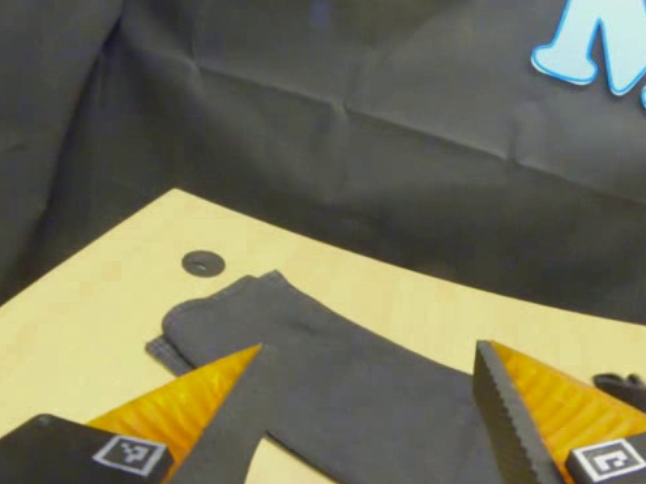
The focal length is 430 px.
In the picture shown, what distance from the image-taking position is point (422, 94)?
74.6 cm

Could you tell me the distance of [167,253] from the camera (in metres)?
0.611

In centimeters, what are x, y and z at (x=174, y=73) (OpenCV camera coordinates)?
(-40.8, -48.3, 97.1)

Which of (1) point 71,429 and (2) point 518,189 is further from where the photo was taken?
(2) point 518,189

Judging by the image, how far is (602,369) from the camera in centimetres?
54.9

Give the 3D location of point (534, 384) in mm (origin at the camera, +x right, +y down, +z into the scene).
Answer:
(62, 52, 110)

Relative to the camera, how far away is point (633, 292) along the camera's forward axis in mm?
789

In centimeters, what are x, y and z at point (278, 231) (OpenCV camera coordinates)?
(-7.8, -1.9, 73.2)

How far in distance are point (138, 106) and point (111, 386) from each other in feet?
3.199

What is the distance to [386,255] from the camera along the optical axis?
0.964 metres

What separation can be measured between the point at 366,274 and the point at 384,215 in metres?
0.273

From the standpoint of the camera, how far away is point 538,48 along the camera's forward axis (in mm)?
615

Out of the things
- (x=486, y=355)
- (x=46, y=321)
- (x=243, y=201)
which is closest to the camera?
(x=486, y=355)

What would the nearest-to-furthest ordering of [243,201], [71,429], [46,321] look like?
[71,429], [46,321], [243,201]

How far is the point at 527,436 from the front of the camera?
8.4 centimetres

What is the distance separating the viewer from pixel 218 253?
0.639 m

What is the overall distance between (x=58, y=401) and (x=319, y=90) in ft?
2.590

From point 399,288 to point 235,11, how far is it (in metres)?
0.773

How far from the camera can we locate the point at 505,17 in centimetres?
60.5

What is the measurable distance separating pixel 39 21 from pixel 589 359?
1444 mm

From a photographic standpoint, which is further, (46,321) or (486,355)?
(46,321)

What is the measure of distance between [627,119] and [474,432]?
671 mm

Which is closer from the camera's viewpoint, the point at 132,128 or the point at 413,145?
the point at 413,145
